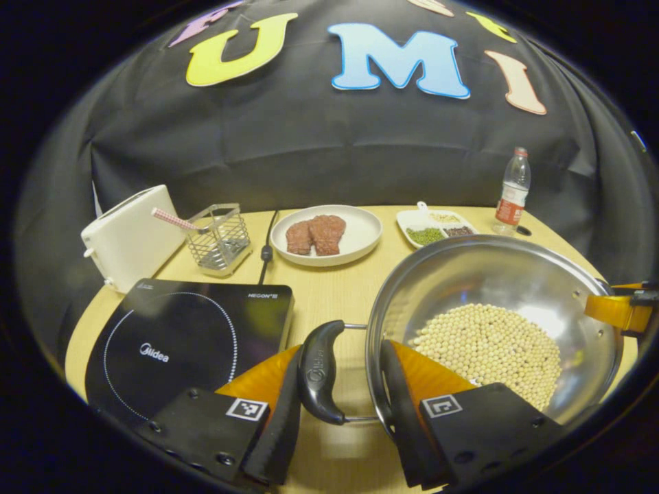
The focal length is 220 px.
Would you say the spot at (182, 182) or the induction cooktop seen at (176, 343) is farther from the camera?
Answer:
spot at (182, 182)
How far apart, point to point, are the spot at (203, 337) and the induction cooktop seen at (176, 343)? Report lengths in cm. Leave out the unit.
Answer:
4.0
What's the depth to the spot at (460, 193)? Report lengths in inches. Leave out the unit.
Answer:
20.3
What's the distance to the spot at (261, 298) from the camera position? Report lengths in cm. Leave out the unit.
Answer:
22.8
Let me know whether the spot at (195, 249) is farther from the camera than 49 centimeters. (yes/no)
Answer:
No
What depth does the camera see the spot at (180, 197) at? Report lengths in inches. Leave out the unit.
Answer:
21.9
